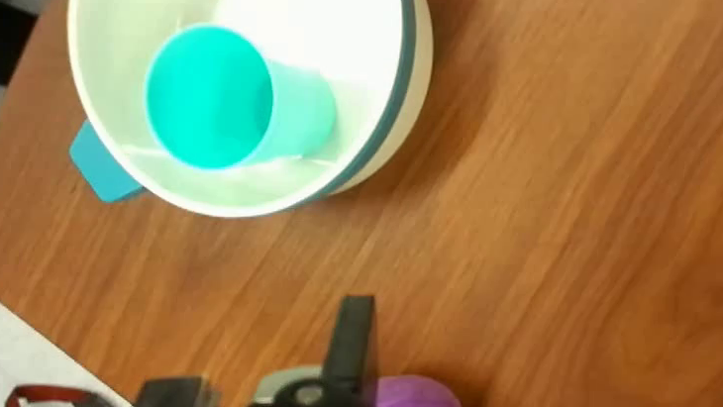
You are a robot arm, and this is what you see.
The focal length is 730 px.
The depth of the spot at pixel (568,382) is 10.9 in.
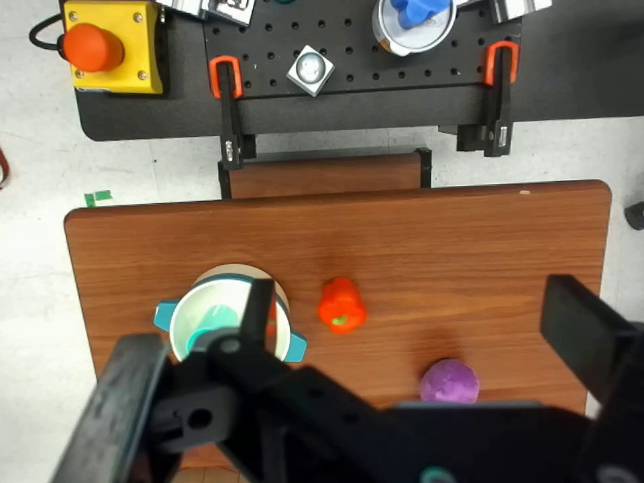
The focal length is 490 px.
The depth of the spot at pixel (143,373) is 4.0 in.
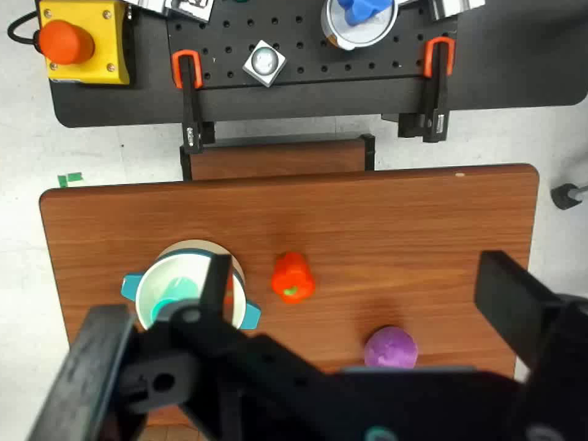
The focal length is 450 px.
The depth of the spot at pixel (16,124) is 50.2 in.
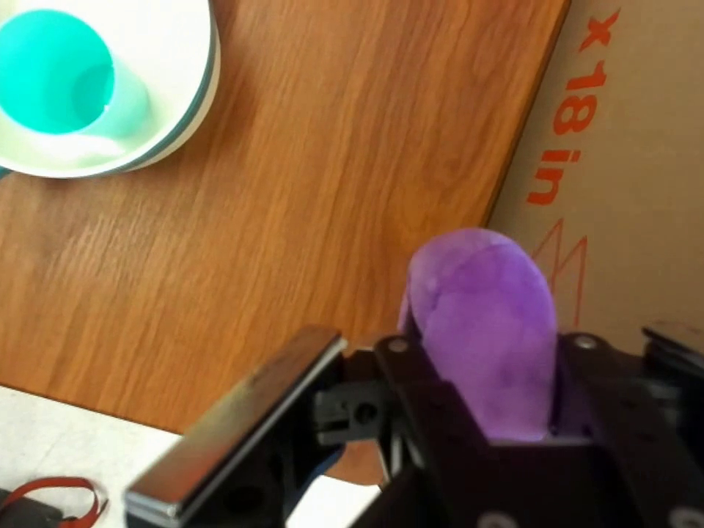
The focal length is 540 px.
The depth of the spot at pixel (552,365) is 5.1 in.
